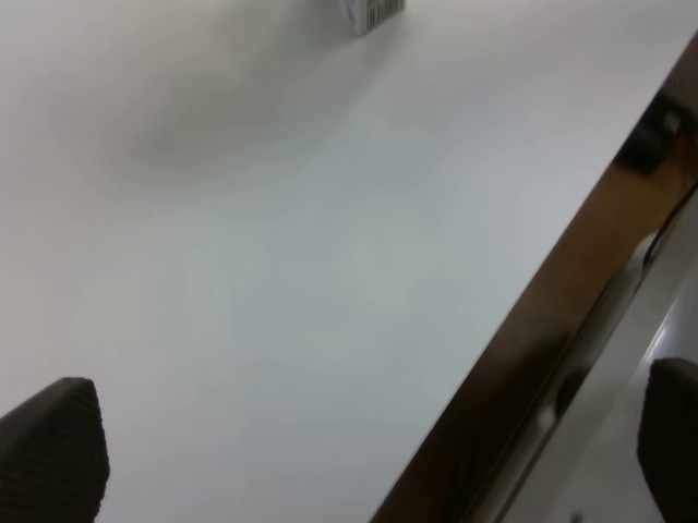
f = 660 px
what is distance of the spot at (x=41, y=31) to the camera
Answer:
About 0.443 metres.
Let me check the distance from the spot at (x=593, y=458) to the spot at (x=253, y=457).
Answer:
About 0.298 metres.
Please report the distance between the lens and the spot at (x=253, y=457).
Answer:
About 0.350 metres.
